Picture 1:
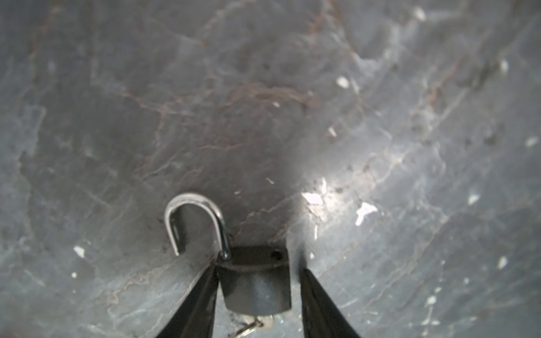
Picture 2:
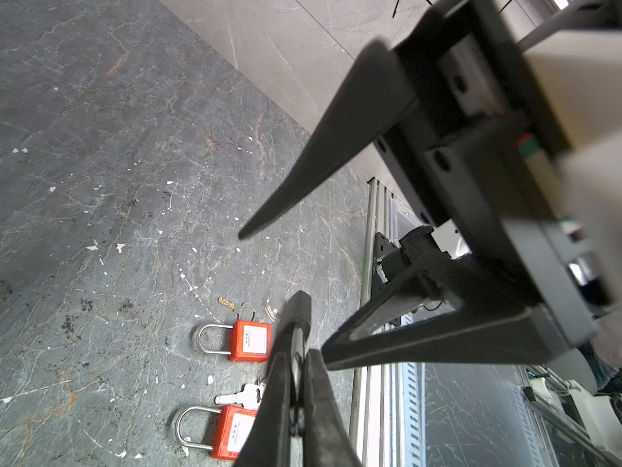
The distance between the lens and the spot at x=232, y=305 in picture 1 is 8.5 cm.
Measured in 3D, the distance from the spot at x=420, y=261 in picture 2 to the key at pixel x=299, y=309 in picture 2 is 6.5 cm.
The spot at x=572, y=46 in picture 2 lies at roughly 6.9 cm from the camera.
